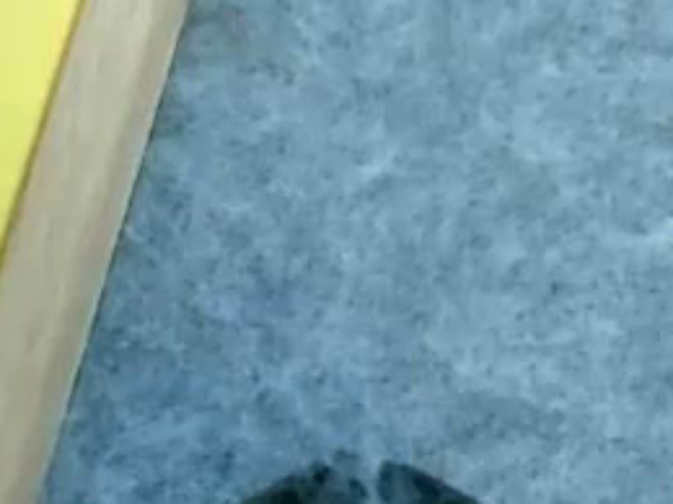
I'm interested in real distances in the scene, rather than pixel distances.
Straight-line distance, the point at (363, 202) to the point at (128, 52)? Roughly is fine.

roughly 3 centimeters

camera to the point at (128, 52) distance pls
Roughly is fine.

The camera is 14 centimeters from the point at (128, 52).

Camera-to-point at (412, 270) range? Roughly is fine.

14 centimeters or so.

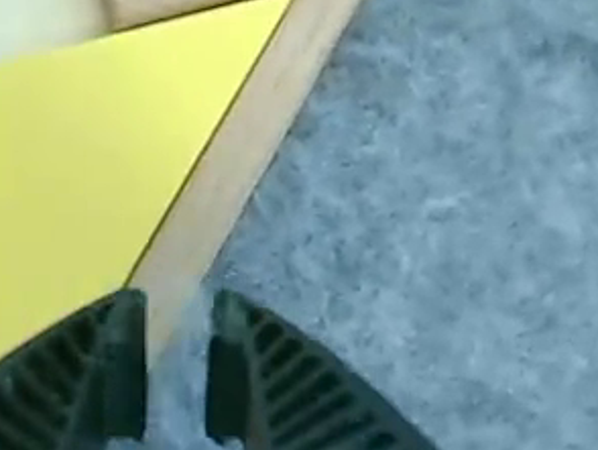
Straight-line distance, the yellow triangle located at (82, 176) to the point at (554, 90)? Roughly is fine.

roughly 8 centimeters

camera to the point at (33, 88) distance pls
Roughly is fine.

The camera is 15 centimeters from the point at (33, 88).

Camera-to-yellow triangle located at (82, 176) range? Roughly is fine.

15 centimeters or so.

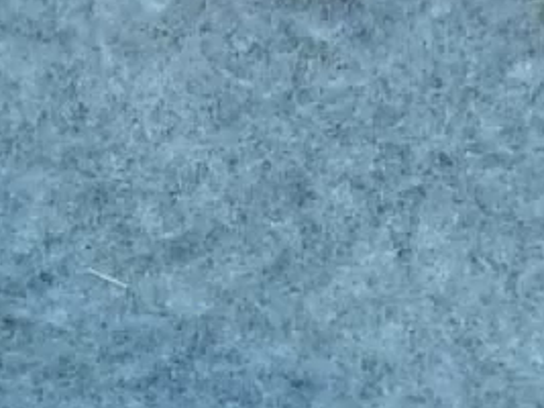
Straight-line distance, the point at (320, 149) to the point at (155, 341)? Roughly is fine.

roughly 4 centimeters

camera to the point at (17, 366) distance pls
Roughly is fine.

The camera is 14 centimeters from the point at (17, 366).

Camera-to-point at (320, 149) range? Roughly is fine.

14 centimeters or so.

